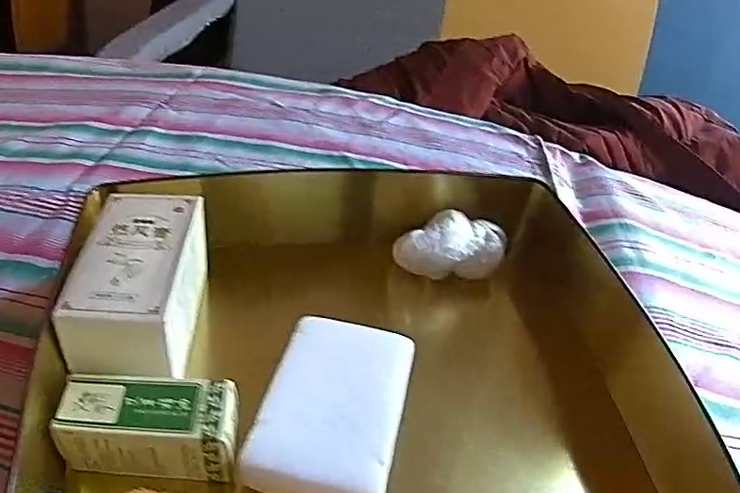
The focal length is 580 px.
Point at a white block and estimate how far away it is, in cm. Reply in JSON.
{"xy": [330, 416], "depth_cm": 23.4}
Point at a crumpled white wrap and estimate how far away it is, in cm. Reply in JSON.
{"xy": [450, 243], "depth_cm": 30.7}
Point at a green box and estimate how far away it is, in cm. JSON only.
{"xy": [147, 426], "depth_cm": 20.9}
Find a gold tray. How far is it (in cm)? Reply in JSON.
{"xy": [639, 352], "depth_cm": 25.0}
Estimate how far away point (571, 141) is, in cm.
53.9
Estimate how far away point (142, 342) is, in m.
0.233
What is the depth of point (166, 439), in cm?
20.8
